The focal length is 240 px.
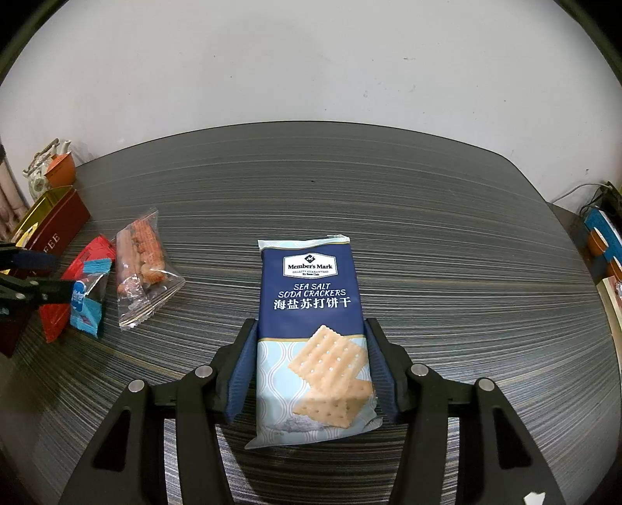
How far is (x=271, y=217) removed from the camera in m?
0.186

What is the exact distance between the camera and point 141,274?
0.128m

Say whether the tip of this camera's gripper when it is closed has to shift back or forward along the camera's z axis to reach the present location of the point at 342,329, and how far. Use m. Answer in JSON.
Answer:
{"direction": "back", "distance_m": 0.023}

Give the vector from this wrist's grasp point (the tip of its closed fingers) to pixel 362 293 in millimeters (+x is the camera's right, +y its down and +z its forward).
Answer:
(30, -18, 13)

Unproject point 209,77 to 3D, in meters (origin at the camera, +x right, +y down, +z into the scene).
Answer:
(-0.163, -0.302, 0.277)

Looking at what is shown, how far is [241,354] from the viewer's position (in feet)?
0.282

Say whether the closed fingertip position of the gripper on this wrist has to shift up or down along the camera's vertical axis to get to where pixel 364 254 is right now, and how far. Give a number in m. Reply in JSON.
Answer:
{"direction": "up", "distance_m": 0.042}

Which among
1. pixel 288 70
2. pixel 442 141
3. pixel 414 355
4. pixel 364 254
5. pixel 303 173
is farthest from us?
pixel 442 141

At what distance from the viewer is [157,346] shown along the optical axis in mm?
117

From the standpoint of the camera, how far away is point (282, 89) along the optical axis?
30.1 cm

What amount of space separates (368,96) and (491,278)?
1.032ft

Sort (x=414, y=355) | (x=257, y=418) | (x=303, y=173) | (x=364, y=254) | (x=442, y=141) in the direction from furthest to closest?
1. (x=442, y=141)
2. (x=303, y=173)
3. (x=364, y=254)
4. (x=414, y=355)
5. (x=257, y=418)

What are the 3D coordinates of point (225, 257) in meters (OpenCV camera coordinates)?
(-0.059, -0.003, 0.160)

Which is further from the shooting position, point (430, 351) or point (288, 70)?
point (288, 70)

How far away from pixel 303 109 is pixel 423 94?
0.197 m

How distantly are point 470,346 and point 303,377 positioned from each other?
0.103m

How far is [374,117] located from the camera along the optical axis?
1.072 ft

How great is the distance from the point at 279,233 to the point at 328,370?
10.9 cm

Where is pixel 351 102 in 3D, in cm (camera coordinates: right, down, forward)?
(6.5, -25.1, 31.0)

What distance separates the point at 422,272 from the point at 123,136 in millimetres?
584

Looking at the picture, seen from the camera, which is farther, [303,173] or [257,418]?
[303,173]

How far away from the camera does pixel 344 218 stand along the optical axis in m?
0.184

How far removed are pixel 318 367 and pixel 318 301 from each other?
3.2cm

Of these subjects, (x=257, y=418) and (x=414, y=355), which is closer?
(x=257, y=418)

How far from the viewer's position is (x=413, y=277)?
14.8 cm

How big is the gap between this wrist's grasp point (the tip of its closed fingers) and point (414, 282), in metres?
0.073

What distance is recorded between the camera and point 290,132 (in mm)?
305
